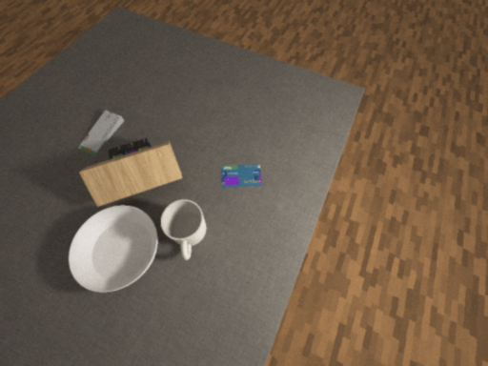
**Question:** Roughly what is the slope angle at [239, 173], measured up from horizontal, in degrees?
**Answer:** Roughly 0 degrees

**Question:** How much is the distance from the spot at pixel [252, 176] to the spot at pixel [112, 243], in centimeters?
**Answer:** Roughly 30 centimetres

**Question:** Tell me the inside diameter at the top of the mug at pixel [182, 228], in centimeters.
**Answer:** Roughly 7 centimetres

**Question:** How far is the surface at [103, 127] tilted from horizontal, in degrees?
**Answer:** Roughly 8 degrees

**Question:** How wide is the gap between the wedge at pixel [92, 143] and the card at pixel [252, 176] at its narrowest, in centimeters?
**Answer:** Roughly 27 centimetres

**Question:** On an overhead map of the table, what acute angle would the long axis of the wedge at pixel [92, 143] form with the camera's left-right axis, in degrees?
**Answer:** Roughly 65 degrees

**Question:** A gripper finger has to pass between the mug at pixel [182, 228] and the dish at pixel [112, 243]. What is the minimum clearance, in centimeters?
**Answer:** Roughly 2 centimetres

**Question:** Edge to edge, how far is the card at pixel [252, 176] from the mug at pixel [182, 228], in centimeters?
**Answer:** Roughly 8 centimetres

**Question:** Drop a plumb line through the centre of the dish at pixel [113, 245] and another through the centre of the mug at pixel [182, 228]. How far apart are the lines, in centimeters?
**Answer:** Roughly 13 centimetres

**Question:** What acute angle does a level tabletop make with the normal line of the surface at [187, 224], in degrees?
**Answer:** Roughly 90 degrees

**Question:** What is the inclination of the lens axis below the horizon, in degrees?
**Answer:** Roughly 64 degrees

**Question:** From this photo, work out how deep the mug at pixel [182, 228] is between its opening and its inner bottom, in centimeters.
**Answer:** Roughly 6 centimetres

